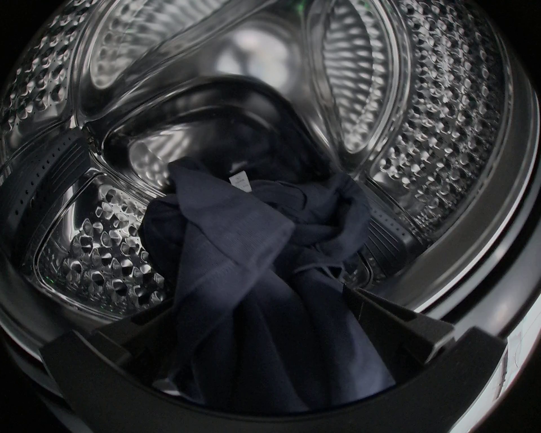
Given the spot at pixel 329,124 and the spot at pixel 196,96, return the one closer to the camera.
the spot at pixel 196,96
What's the range from the camera to the spot at pixel 164,156? A rough figure will do.
approx. 161 mm
How far from the camera would you say the spot at pixel 136,192 is? A rough figure will do.
approx. 169 mm
In this image, which is closer: the spot at pixel 243,119 or the spot at pixel 226,147?
the spot at pixel 243,119
Give me the range from the camera to the spot at pixel 237,134. A rough figure will do.
approx. 165 mm
